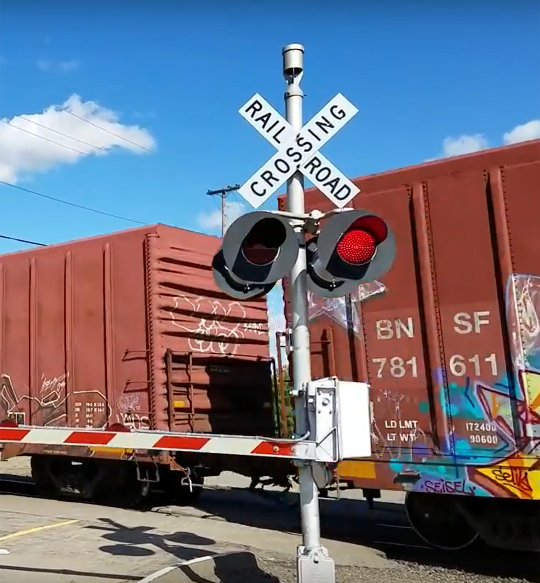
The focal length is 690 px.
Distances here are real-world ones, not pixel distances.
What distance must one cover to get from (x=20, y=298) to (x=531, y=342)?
755cm

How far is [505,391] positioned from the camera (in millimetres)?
6215

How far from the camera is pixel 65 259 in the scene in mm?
10156

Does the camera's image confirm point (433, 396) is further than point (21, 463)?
No

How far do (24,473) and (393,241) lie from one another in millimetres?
13585

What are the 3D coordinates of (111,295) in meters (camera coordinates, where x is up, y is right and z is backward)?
(-0.06, -2.20, -9.59)

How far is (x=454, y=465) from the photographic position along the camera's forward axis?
21.0 feet

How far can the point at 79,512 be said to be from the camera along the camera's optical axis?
30.3 feet

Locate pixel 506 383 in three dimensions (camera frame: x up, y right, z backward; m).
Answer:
(-0.82, 2.12, -6.22)

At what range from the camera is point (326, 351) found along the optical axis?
24.0ft

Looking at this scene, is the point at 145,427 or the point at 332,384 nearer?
the point at 332,384

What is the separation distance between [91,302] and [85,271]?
470 mm

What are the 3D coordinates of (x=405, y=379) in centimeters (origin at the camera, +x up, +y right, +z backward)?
(-86, 133, -678)

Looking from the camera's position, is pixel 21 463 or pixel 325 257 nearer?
pixel 325 257

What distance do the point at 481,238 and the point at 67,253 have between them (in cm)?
614

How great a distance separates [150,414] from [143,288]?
1681mm

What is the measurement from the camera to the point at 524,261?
627 centimetres

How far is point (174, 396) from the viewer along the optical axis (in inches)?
357

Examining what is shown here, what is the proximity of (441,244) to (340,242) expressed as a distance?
301 cm

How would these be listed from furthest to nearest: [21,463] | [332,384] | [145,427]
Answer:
[21,463]
[145,427]
[332,384]

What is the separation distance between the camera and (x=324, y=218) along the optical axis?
4.36 m

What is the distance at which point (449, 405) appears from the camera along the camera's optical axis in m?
6.49

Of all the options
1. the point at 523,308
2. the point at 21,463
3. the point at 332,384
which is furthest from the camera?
the point at 21,463
